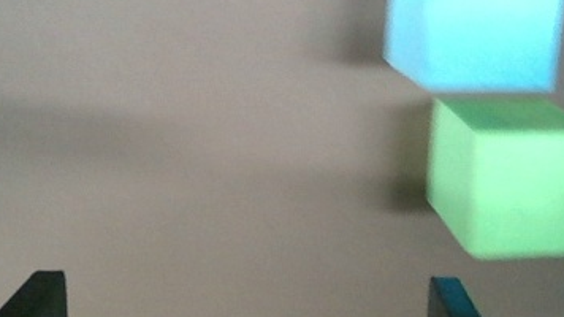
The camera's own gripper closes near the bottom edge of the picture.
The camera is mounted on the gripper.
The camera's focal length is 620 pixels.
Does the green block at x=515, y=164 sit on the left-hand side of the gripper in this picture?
no
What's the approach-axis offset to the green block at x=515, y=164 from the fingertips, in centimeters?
about 11.1 centimeters
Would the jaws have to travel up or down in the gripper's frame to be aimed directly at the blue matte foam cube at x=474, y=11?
up
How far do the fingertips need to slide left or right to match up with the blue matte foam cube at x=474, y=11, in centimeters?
right by 8.8 centimeters
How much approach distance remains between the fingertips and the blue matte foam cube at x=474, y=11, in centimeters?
about 9.7 centimeters
